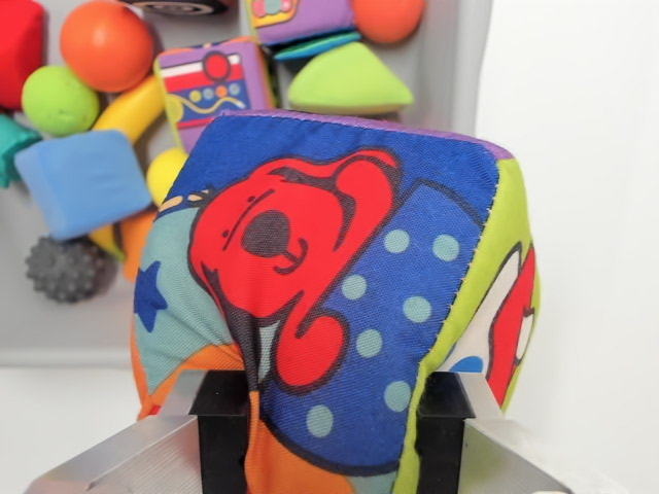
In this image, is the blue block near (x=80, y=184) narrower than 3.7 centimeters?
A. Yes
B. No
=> B
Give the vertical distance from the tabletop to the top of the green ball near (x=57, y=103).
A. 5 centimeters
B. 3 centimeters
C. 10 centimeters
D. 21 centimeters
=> A
